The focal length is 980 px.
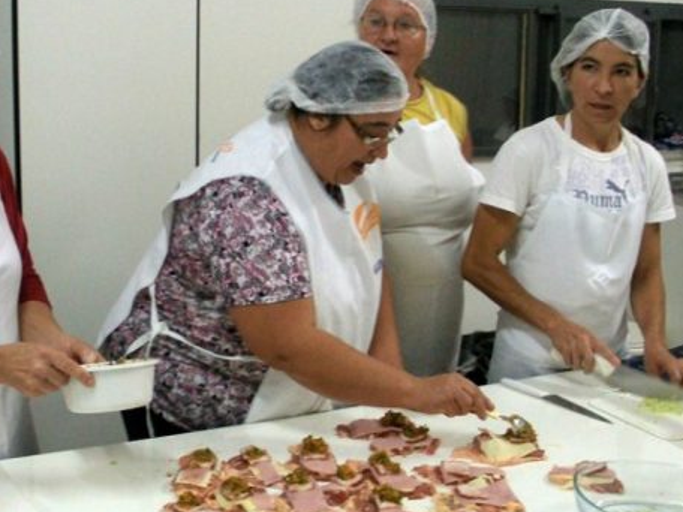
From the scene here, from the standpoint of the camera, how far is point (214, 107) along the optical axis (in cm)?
267

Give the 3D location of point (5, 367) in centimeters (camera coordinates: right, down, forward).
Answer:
(-50, 17, 143)

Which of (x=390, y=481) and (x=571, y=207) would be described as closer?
(x=390, y=481)

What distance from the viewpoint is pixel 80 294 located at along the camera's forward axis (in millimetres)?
2573

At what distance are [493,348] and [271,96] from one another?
0.94 metres

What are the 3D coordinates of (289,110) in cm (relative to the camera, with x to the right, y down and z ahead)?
(-10, -27, 184)

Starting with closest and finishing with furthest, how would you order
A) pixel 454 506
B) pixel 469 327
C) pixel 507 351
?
pixel 454 506 < pixel 507 351 < pixel 469 327

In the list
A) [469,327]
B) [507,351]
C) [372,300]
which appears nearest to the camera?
[372,300]

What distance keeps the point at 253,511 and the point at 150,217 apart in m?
1.36

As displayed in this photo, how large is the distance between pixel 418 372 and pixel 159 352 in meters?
0.85

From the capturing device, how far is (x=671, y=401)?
202 centimetres

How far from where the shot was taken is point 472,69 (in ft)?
12.5

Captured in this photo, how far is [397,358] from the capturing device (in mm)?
2016

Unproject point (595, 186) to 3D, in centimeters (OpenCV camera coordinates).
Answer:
(56, -15, 225)

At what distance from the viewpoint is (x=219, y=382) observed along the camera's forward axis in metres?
1.79

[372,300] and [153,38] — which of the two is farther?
[153,38]

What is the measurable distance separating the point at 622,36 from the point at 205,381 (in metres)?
1.23

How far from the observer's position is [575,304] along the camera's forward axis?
226 cm

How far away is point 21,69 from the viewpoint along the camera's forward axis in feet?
7.79

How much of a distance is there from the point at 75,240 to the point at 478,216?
1.04m

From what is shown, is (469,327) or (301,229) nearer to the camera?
(301,229)

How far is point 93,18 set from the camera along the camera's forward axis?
2442 millimetres

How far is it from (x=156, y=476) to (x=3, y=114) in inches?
51.3
